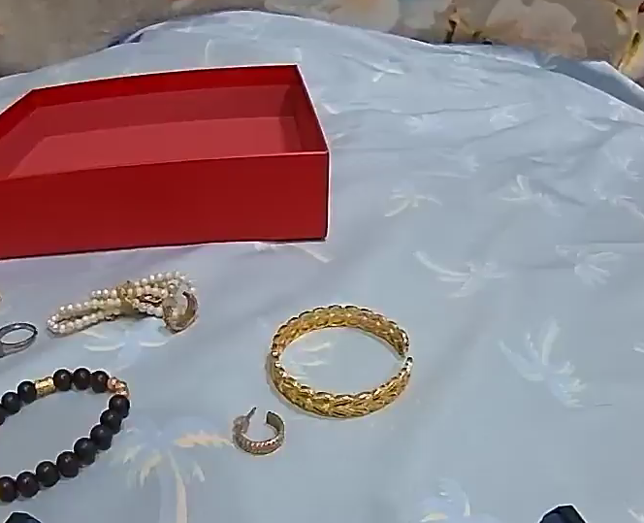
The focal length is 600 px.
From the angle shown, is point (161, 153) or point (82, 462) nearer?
point (82, 462)

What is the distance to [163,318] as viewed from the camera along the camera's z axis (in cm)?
26.0

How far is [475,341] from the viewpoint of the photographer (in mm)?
252

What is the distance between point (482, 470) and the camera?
0.189m

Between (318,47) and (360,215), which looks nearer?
(360,215)

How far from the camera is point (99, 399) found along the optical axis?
21.5 cm

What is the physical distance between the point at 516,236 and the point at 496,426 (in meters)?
0.164

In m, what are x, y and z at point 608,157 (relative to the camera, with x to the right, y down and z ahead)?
(0.249, -0.098, 0.479)

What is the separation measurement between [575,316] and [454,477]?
0.126m

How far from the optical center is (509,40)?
0.661m

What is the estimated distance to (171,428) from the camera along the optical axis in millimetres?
202

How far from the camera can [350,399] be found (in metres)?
0.210

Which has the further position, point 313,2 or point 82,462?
point 313,2

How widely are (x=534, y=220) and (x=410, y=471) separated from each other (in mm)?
225

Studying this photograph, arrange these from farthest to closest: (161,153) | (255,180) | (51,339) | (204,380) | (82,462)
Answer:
(161,153)
(255,180)
(51,339)
(204,380)
(82,462)

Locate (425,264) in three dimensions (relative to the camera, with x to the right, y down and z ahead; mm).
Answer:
(54, 1, 310)

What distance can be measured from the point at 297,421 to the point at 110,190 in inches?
6.60

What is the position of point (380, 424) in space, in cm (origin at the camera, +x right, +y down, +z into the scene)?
(2.1, 5.8, 20.8)

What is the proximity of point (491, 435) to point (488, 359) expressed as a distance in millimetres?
45

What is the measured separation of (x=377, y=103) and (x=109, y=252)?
0.313 m

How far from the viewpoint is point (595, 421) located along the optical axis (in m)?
0.210

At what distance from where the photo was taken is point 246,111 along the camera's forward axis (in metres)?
0.523

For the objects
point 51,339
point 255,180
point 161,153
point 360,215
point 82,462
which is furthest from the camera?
point 161,153
